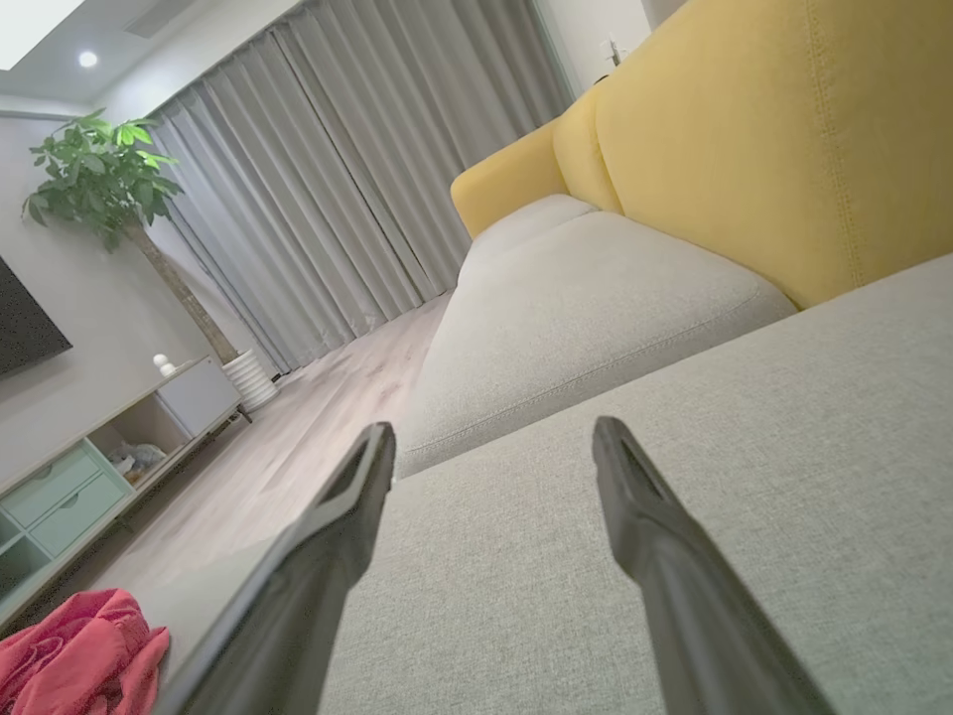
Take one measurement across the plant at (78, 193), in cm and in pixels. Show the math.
True span ≈ 71.3 cm
Edge pixels: (36, 220), (147, 151)
Span in pixels = √((147 − 36)² + (220 − 151)²) = 131 px
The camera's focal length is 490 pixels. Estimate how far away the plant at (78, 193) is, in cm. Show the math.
Distance = focal length × true span ÷ span in pixels = 490 × 71.3 ÷ 131 = 266.7 cm
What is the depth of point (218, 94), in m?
3.222
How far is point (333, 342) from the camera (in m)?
3.931
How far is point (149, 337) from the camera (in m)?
2.992
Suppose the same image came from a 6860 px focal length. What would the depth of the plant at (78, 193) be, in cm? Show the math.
Distance = focal length × true span ÷ span in pixels = 6860 × 71.3 ÷ 131 = 3733.7 cm
